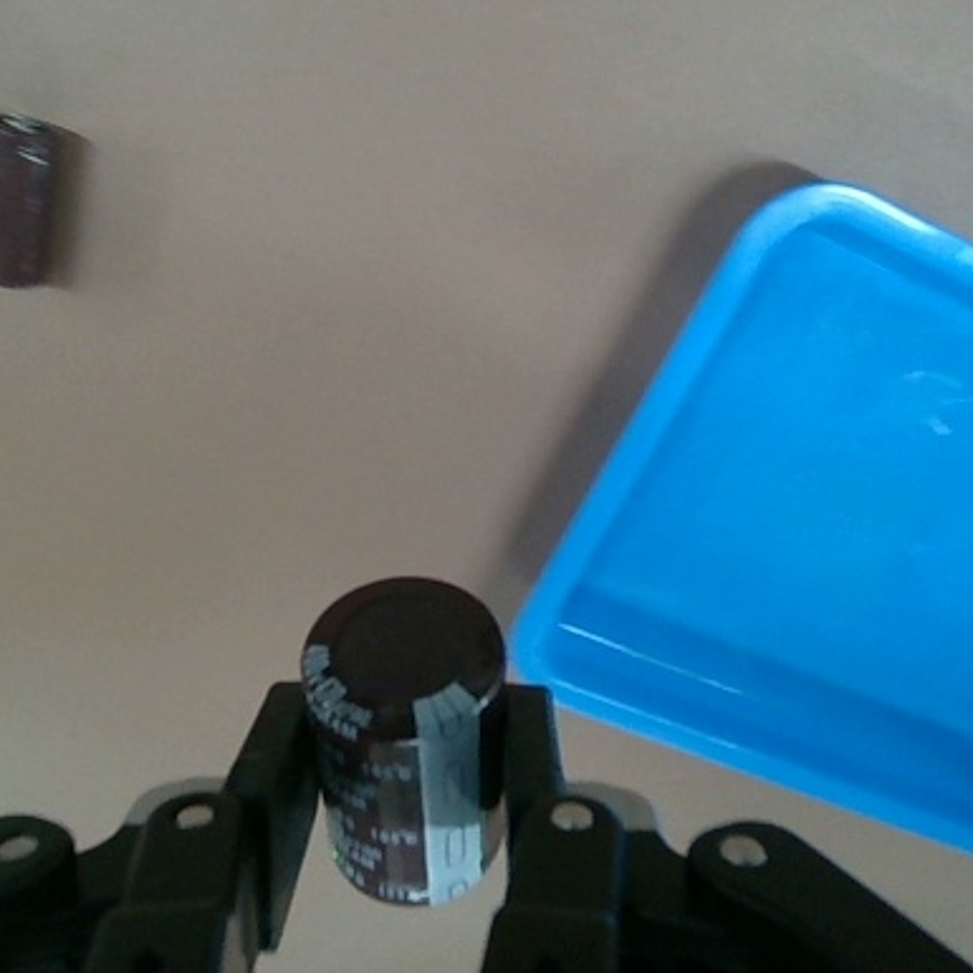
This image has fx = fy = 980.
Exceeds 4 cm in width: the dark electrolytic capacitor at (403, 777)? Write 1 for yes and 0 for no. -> 0
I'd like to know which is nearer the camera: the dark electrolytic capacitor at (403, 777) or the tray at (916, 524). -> the dark electrolytic capacitor
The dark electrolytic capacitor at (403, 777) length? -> 5.0 cm
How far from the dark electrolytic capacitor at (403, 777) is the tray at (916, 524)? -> 39.0 cm
